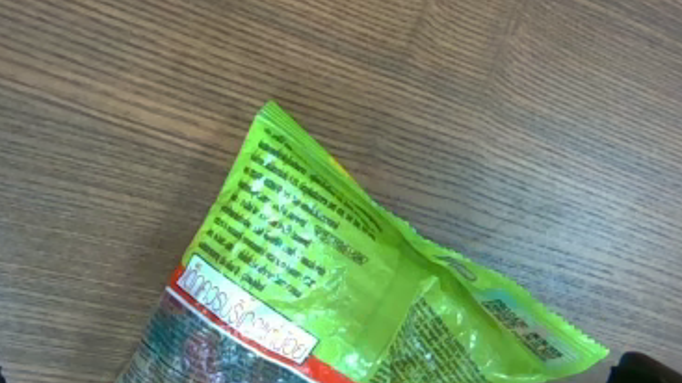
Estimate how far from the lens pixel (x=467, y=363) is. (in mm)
210 millimetres
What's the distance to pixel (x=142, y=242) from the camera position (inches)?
8.1 inches
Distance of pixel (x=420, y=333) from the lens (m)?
0.200 metres
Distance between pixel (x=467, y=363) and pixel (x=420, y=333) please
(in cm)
2.3 centimetres
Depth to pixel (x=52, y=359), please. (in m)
0.206 metres
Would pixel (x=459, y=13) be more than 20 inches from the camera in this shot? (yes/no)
no
